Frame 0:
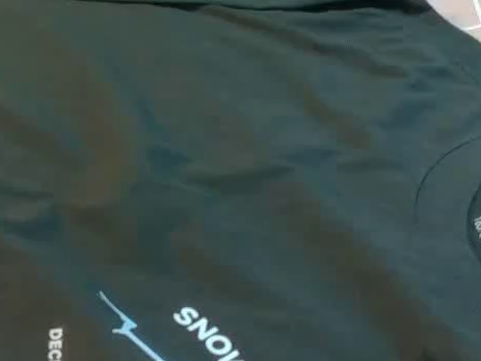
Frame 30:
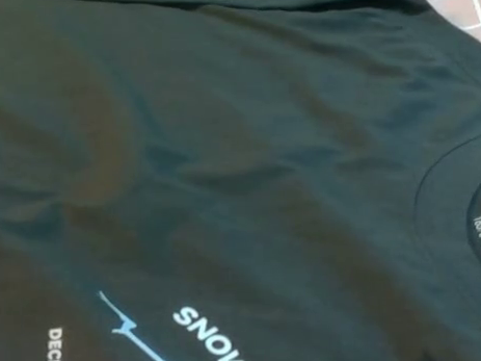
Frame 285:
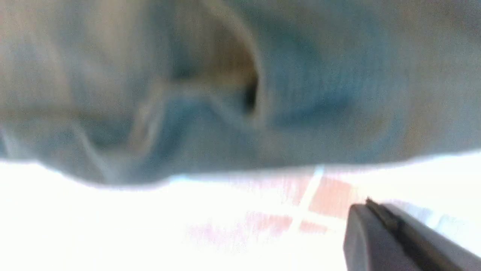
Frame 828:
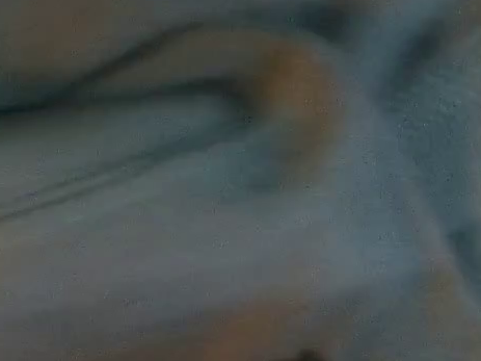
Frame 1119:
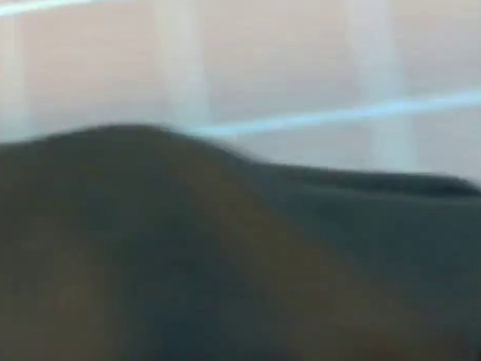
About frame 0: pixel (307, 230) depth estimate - 403 millimeters.
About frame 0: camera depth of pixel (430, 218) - 428 millimeters.
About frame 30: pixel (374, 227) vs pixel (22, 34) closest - Pixel (374, 227).
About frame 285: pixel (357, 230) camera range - 96 millimeters.
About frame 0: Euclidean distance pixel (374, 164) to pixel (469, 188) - 45 millimeters.
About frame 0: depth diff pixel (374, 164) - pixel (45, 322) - 124 millimeters.
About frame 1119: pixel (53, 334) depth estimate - 232 millimeters.
